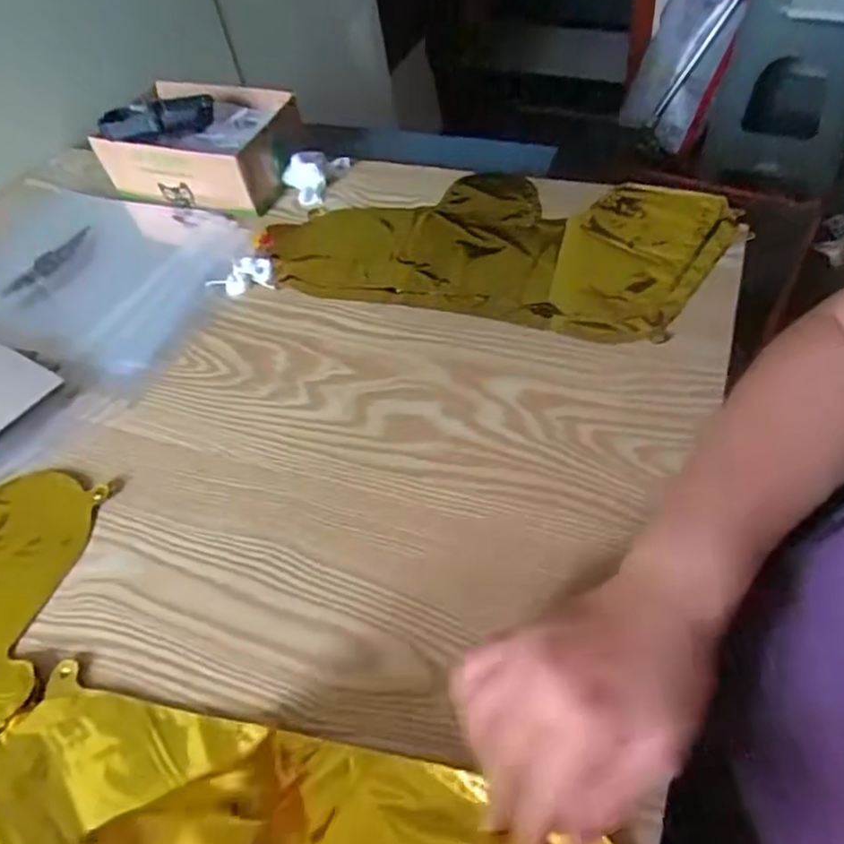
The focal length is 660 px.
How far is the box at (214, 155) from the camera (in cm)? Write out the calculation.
Edges: (88, 137), (291, 155)
Actual span ≈ 21.6 cm
Span in pixels = sqrt((291 - 88)^2 + (155 - 137)^2) = 204 px
Depth = focal length * actual span / span in pixels = 660 * 21.6 / 204 = 69.9 cm
